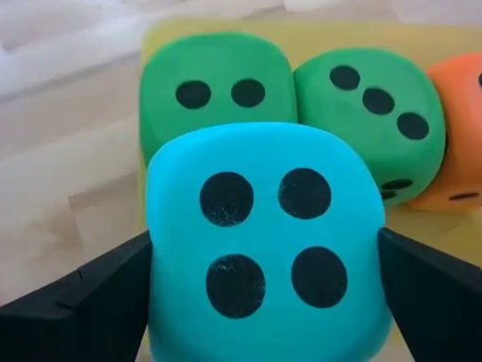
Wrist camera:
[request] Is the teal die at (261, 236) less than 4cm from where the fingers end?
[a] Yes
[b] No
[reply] [a]
